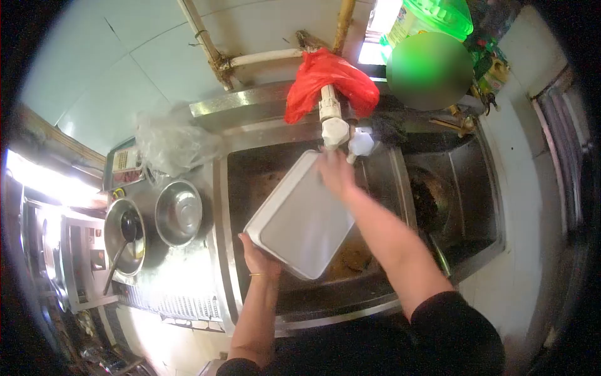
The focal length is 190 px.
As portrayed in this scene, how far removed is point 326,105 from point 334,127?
7.2 centimetres

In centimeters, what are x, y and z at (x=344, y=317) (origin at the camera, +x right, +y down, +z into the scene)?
(12.2, 35.7, 44.0)

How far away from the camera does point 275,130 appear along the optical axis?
22.80 inches

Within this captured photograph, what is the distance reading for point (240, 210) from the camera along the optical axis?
75.5 centimetres

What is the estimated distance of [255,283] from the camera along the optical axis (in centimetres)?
38.2

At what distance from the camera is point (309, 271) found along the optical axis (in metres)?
0.441

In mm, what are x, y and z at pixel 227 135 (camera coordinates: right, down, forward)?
(-228, -166, 554)

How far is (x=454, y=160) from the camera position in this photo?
2.518ft

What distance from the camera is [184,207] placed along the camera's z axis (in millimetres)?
517

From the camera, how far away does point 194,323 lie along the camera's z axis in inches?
41.37

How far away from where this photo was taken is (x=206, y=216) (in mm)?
517

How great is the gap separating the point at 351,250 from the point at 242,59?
28.42 inches

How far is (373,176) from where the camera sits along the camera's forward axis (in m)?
0.714

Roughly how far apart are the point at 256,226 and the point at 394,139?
0.480 m

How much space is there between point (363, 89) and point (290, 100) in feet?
0.543

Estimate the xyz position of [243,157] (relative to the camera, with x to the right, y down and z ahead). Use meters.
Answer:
(-0.229, -0.124, 0.739)

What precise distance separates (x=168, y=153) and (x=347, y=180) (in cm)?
48.1
